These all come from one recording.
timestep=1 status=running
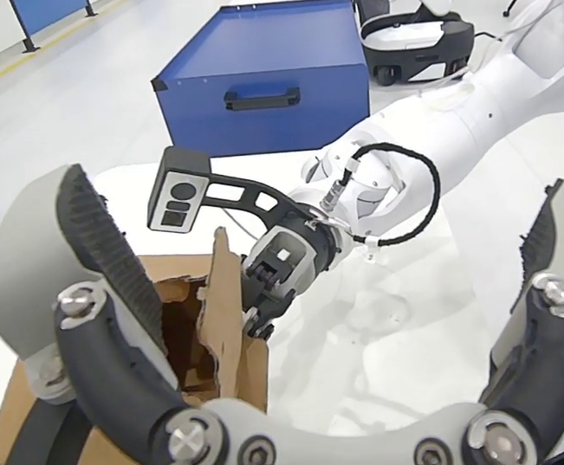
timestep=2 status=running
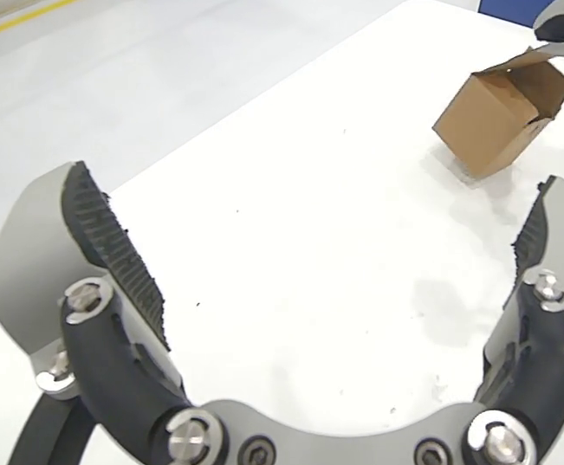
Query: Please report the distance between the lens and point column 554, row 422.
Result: Approx. 0.066 meters
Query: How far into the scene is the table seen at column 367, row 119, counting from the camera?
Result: Approx. 0.538 meters
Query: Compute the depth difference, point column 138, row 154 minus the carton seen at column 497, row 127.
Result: Approx. 1.179 meters
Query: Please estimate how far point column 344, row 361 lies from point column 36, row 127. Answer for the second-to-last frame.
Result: Approx. 2.827 meters
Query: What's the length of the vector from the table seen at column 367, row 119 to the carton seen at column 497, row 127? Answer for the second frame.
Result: Approx. 0.189 meters
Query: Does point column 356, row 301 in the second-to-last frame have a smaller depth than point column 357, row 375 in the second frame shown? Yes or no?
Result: No
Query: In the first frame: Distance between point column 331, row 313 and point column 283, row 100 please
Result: Approx. 0.419 meters
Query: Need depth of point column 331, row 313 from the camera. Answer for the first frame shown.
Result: Approx. 0.484 meters
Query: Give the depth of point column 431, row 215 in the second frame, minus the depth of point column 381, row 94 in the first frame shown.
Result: -1.992 meters
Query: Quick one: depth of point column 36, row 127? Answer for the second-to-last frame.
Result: Approx. 2.661 meters
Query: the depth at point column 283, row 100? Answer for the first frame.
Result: Approx. 0.737 meters
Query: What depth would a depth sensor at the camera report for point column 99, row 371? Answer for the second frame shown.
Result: Approx. 0.074 meters
